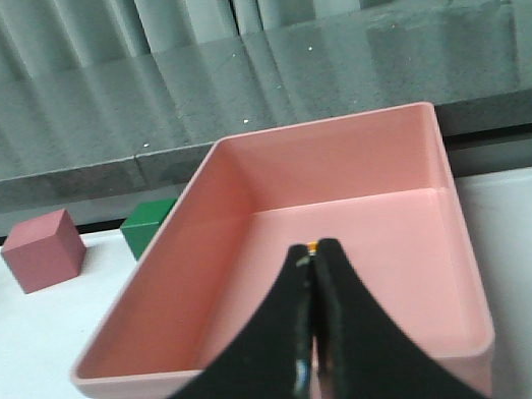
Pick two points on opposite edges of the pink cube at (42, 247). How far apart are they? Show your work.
Actual size: about 7.9 cm
Opposite edges: (32, 219), (55, 283)
Size in the image = sqrt((55 - 32)^2 + (283 - 219)^2) = 68 px
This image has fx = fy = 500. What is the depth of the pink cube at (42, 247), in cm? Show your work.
Depth = focal length * actual size / size in the image = 500 * 7.9 / 68 = 58.1 cm
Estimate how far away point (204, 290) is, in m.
0.455
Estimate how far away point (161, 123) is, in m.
0.682
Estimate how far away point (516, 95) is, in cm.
50.9
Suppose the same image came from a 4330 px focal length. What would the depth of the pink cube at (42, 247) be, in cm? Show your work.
Depth = focal length * actual size / size in the image = 4330 * 7.9 / 68 = 503.0 cm
